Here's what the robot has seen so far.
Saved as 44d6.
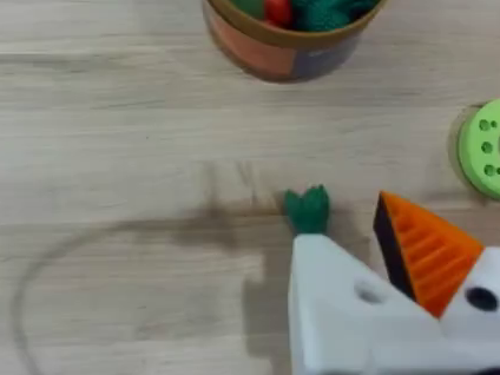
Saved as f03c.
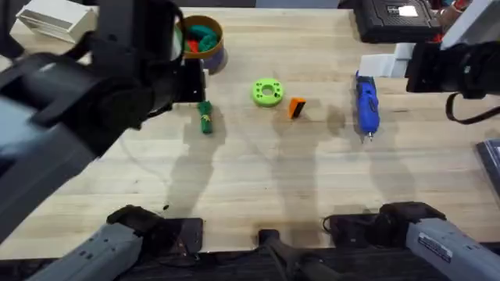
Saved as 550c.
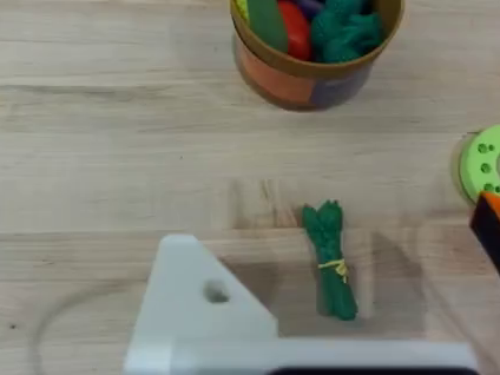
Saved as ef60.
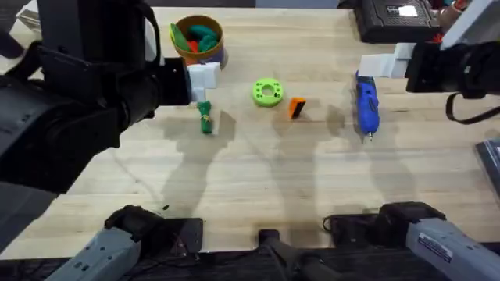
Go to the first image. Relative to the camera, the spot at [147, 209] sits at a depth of 34.4cm.
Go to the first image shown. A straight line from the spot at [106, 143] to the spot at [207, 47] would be 11.5cm long.
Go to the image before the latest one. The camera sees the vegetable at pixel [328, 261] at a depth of 35.8cm.
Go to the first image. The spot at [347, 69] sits 36.9cm from the camera.
